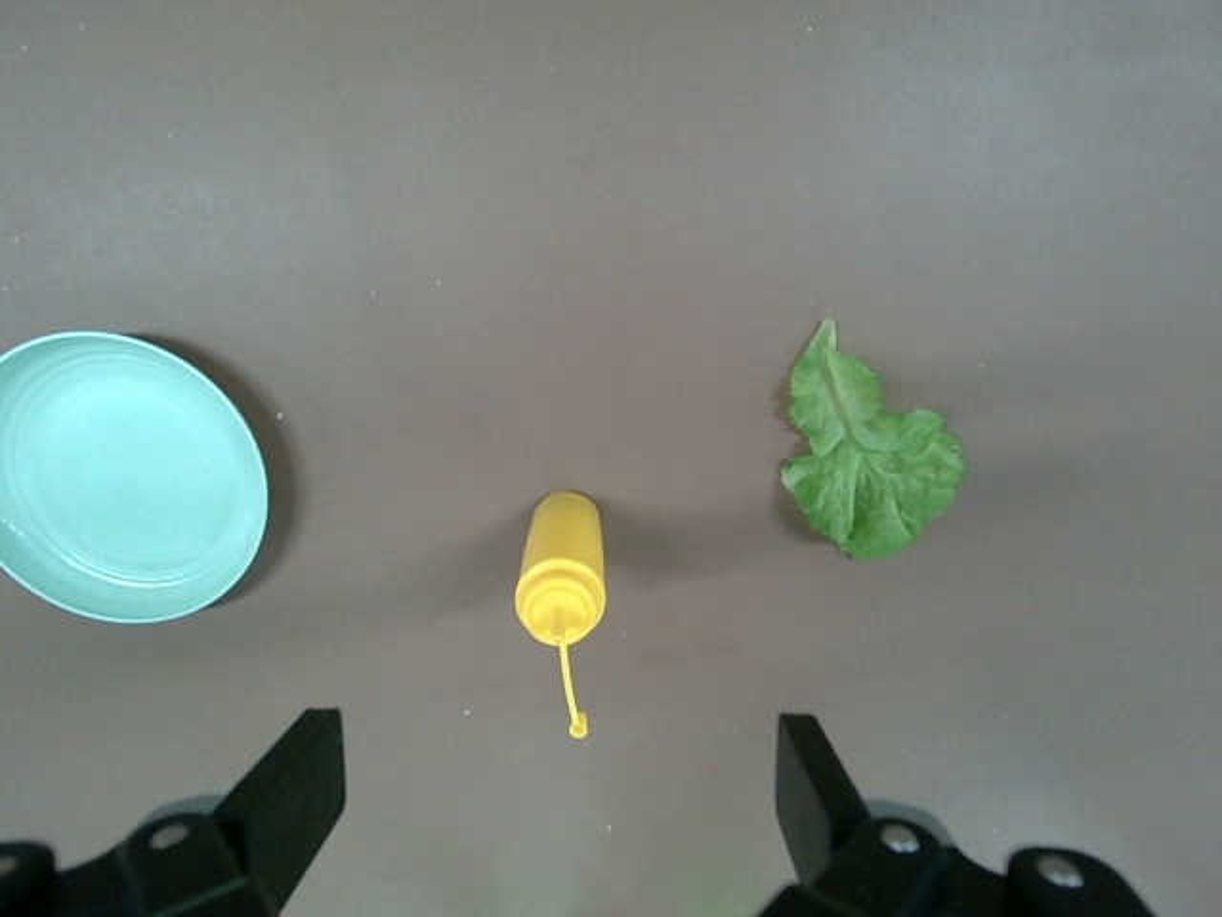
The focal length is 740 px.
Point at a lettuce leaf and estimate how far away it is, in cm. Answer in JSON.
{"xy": [881, 472], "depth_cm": 51.3}
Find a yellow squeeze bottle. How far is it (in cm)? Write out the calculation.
Location: (562, 583)
Endpoints: (520, 615), (600, 615)
Apparent span = 600 - 520 = 80 px
Real span ≈ 4.1 cm
Depth = focal length × real span / apparent span = 740 × 4.1 / 80 = 37.9 cm
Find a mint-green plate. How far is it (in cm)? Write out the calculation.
Location: (134, 478)
Endpoints: (133, 339), (133, 621)
Apparent span = 621 - 339 = 282 px
Real span ≈ 19.5 cm
Depth = focal length × real span / apparent span = 740 × 19.5 / 282 = 51.2 cm
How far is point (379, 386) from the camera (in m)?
0.50
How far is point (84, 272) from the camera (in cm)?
47.1
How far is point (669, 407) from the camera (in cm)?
50.6
